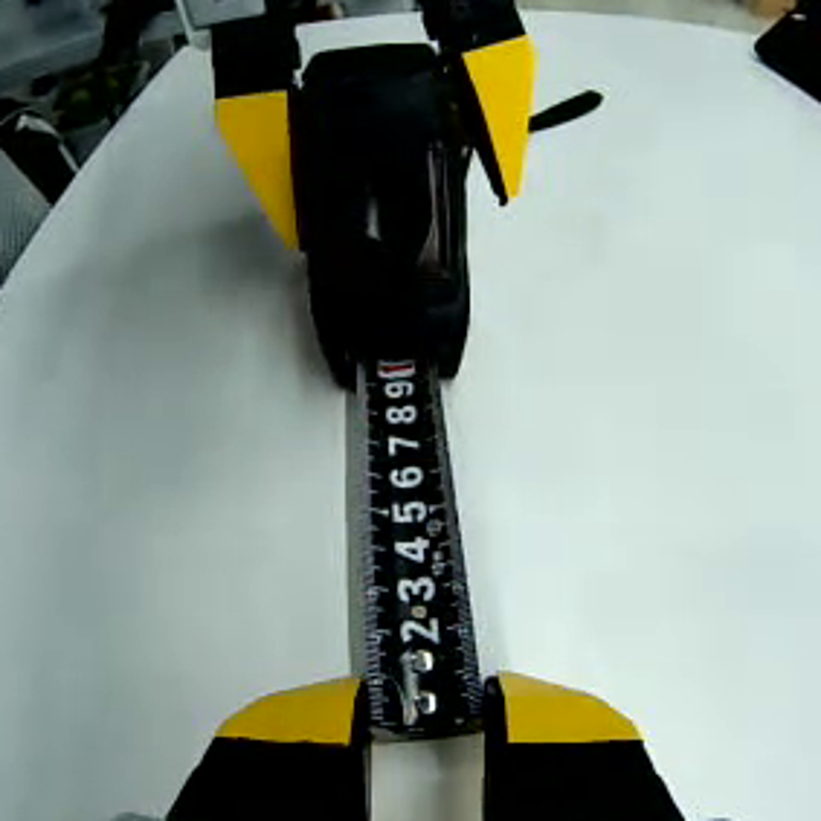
How wide do my fingers need to spread to hold the tape measure?
Options: 3.3cm | 2.3cm
2.3cm
Looking at this photo, what's the depth of the tape measure?
Options: 8.0cm | 11.7cm
11.7cm
